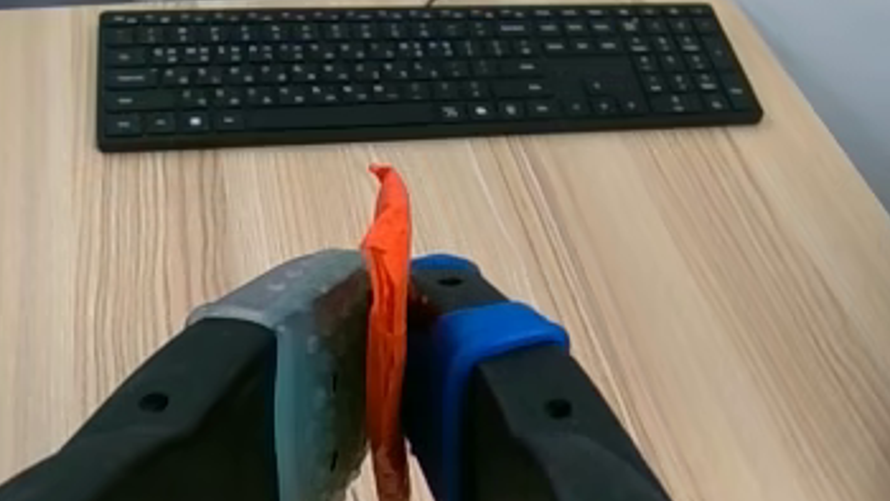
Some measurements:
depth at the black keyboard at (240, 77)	604 mm
